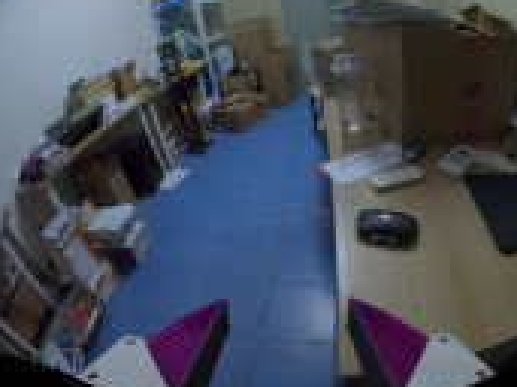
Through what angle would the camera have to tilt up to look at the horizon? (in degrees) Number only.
35
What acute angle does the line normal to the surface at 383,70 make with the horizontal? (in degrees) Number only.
2
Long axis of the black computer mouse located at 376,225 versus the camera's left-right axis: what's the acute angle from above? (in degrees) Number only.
22
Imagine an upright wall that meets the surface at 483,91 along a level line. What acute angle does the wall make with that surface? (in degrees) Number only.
1
